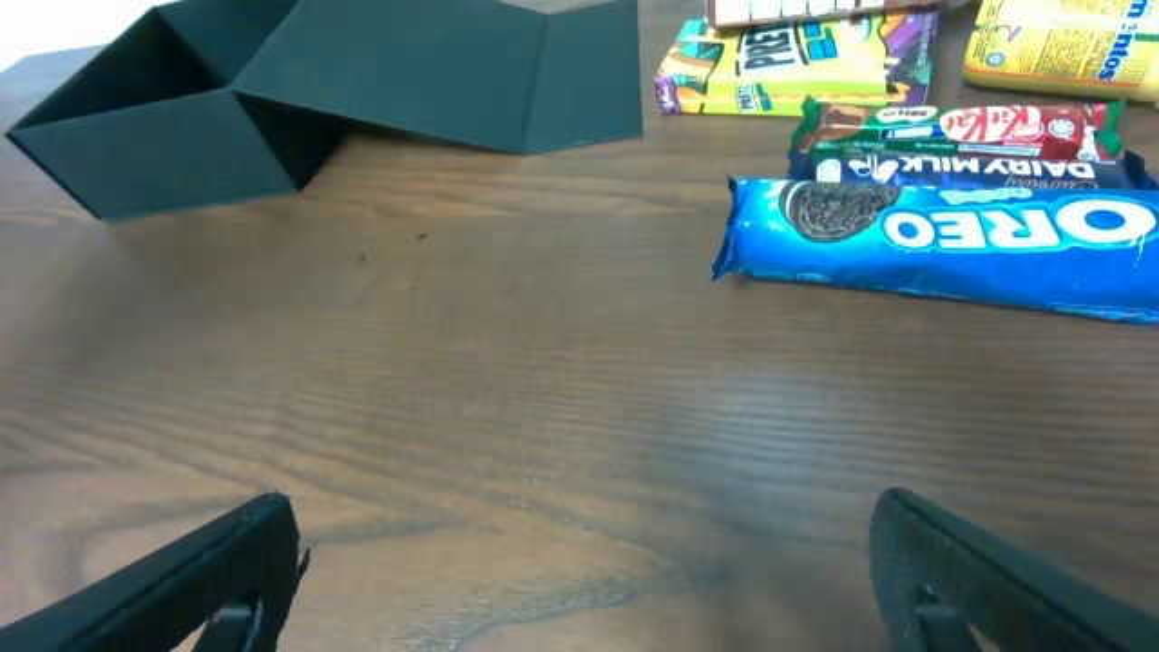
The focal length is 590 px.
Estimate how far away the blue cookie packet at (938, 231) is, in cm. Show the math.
Physical span ≈ 4.2 cm
Opposite edges: (936, 295), (941, 188)
Apparent span = √((941 − 936)² + (295 − 188)²) = 107 px
Distance = focal length × physical span ÷ apparent span = 590 × 4.2 ÷ 107 = 23.2 cm
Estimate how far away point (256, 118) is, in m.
0.38
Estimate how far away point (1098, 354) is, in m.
0.22
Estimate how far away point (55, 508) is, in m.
0.28
